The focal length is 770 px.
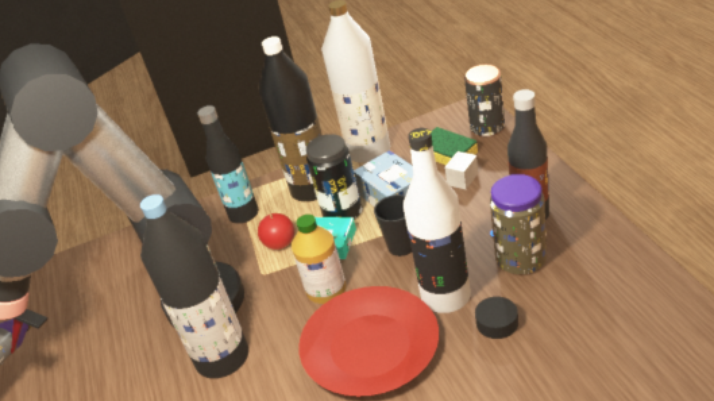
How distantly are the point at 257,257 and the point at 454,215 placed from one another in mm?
423

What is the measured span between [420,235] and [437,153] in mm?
393

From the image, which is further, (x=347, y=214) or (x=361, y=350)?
(x=347, y=214)

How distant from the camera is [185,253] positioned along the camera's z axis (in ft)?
3.302

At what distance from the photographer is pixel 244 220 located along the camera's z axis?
1422 millimetres

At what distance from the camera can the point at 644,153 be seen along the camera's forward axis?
246.1cm

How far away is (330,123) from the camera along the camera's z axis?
2.938 meters

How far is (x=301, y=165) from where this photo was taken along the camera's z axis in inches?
54.54

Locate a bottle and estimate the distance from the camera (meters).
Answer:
(192, 290), 1.035 meters

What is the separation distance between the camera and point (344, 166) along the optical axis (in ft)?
4.261

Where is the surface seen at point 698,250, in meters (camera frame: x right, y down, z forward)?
(0.908, 0.134, 2.109)

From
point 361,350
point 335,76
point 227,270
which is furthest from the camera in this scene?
point 335,76

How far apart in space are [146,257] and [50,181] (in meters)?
0.160

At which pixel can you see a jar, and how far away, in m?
(334,177), 1.298 m

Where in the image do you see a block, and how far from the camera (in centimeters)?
[462,170], 135.8 centimeters

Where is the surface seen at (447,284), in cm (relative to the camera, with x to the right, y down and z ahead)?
(13.1, 12.2, 112.9)

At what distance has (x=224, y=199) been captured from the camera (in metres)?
1.395

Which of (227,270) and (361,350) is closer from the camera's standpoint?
(361,350)

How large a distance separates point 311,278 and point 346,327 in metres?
0.093

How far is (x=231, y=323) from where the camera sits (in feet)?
3.657
